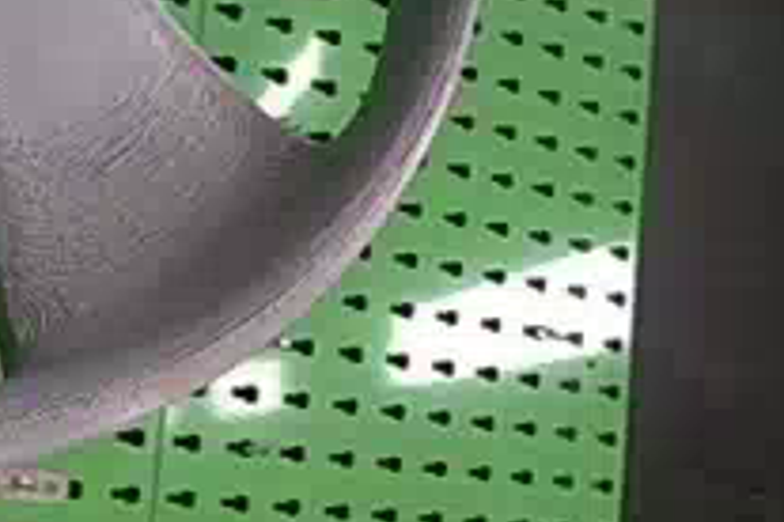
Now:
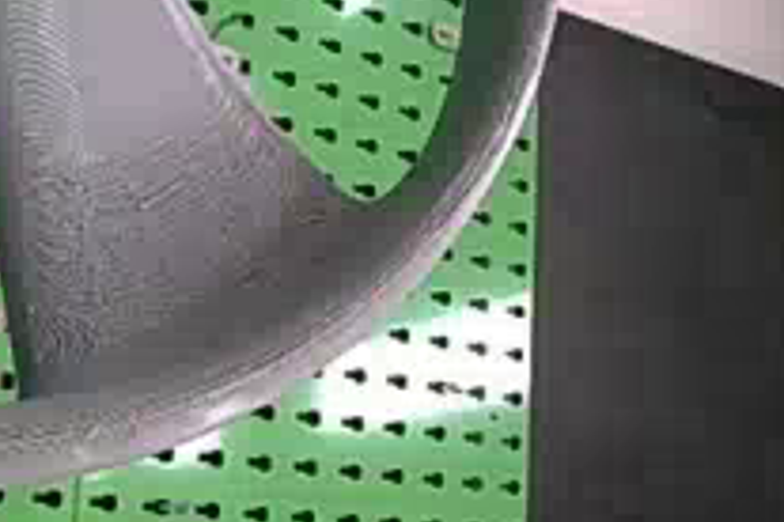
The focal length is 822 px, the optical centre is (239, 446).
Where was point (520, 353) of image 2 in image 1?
[622, 297]
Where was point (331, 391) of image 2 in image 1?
[421, 334]
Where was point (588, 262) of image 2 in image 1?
[698, 203]
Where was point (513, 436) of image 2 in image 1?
[611, 386]
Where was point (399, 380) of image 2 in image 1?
[493, 323]
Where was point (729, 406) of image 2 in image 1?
out of view
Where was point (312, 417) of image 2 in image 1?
[401, 360]
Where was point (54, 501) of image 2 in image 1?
[137, 440]
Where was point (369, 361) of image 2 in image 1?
[461, 303]
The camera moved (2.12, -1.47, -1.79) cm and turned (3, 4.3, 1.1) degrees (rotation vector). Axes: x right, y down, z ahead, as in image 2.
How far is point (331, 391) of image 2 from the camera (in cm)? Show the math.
In image 1: (421, 334)
Lens distortion: small
Without the rotation = (421, 334) rotated by (-3, -4.3, -1.1) degrees = (355, 376)
Parallax in x = 355 - 331 = 24 px
Pixels from centre = 355 - 239 = 116 px
Depth = (focal length · move right - pixels from centre · move ahead) / parallax = (822 · 2.12 - 116 · (-1.79)) / 24 = (1742.64 - (-207.64)) / 24 = 1950.28 / 24 = 81.3 cm
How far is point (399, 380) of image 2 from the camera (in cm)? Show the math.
In image 1: (493, 323)
Lens distortion: small
Without the rotation = (493, 323) rotated by (-3, -4.3, -1.1) degrees = (423, 365)
Parallax in x = 423 - 399 = 24 px
Pixels from centre = 423 - 239 = 184 px
Depth = (focal length · move right - pixels from centre · move ahead) / parallax = (822 · 2.12 - 184 · (-1.79)) / 24 = (1742.64 - (-329.36)) / 24 = 2072 / 24 = 86.3 cm
